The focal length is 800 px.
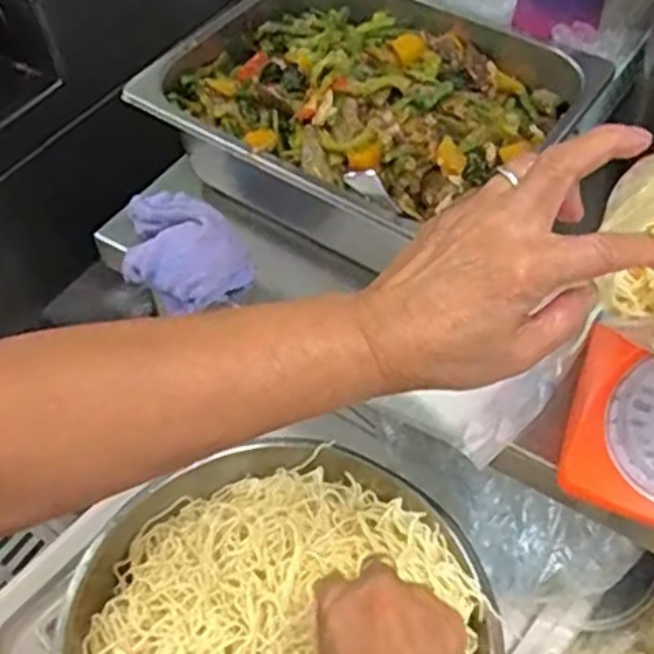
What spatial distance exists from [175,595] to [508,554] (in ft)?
0.785

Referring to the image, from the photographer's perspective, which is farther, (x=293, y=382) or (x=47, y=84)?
(x=47, y=84)

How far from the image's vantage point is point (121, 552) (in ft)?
1.941

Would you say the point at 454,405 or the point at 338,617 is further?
the point at 454,405

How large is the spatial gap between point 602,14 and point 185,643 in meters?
0.607

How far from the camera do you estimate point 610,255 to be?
0.346 meters

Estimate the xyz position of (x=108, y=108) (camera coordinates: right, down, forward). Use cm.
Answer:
(-26.1, -26.1, 95.8)

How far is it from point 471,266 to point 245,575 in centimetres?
30.8

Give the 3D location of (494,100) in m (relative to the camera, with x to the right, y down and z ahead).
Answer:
(0.146, -0.197, 0.688)

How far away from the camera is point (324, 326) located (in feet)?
1.160

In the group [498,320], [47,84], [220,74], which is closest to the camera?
[498,320]

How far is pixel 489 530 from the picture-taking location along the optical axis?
602 mm

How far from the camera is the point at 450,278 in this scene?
0.350m

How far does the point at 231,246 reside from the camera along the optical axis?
0.636m

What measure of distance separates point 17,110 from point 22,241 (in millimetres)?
154

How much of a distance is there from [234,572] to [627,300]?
1.049 ft

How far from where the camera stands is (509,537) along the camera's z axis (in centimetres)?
59.7

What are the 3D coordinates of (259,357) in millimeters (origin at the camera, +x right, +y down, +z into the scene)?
(-28, 13, 340)

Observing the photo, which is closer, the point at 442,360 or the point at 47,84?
the point at 442,360

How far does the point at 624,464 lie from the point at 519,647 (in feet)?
0.726

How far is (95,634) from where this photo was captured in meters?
0.549

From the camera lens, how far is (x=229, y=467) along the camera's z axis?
2.087ft

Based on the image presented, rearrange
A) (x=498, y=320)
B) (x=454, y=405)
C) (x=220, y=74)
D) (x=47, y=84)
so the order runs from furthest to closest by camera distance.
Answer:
(x=47, y=84) > (x=220, y=74) > (x=454, y=405) > (x=498, y=320)
